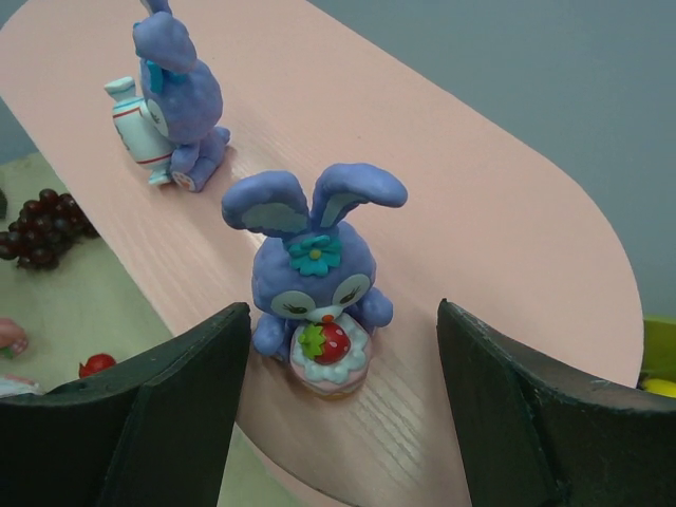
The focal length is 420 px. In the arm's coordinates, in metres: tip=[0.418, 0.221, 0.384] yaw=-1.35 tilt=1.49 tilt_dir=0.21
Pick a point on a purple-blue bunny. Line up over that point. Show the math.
Purple-blue bunny: at (313, 263)
Where the gripper would land: (342, 309)
Offset right in the picture ≈ -0.011 m
Offset up in the picture ≈ -0.011 m (measured parallel to the ground, though from here the point appears above the landing spot)
Picture right, in the arm's axes = (cos(yaw), sin(yaw)) = (cos(-1.35), sin(-1.35)) = (0.219, -0.976)
Picture up, in the arm's axes = (-sin(yaw), cos(yaw)) = (0.976, 0.219)
Move = offset right * picture right + offset up * picture up = -0.011 * (0.219, -0.976) + (-0.011) * (0.976, 0.219) = (-0.013, 0.008) m
Target = tip + move = (0.418, 0.221) + (-0.013, 0.008) = (0.405, 0.229) m
Length of the move = sqrt((-0.013)^2 + 0.008^2) = 0.015 m
Lined up to begin with (within 0.02 m)? 0.015 < 0.02, so yes
